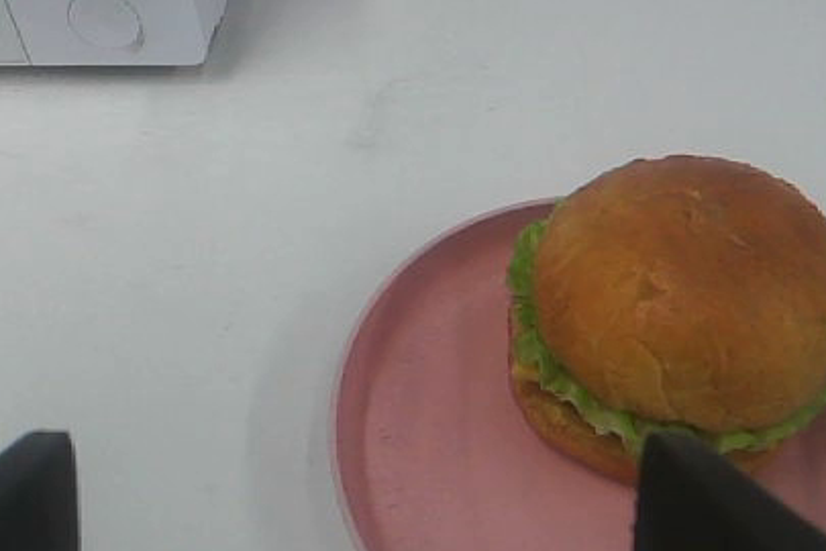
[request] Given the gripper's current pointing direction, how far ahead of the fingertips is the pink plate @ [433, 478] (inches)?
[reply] about 8.6 in
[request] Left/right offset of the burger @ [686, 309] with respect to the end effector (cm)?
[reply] right 10.6 cm
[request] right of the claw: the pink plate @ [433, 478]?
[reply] yes
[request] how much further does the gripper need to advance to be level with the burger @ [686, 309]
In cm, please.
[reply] about 18.7 cm
